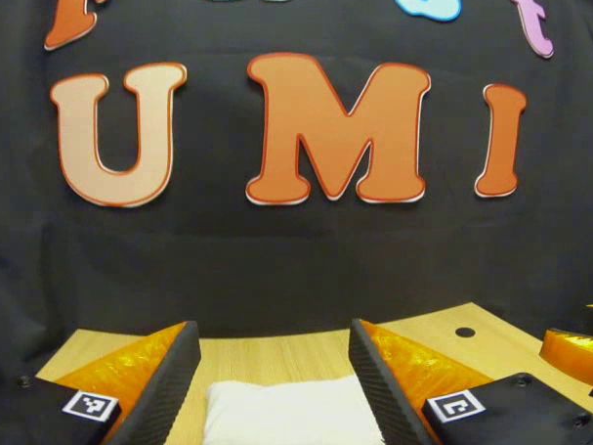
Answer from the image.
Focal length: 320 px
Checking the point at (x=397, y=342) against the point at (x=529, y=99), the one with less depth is the point at (x=397, y=342).
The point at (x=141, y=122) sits 0.430 m from the camera.
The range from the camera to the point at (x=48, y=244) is 0.481 m.
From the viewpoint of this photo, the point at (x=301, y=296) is 0.582 m away.
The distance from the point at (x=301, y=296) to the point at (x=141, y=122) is 0.452 m.
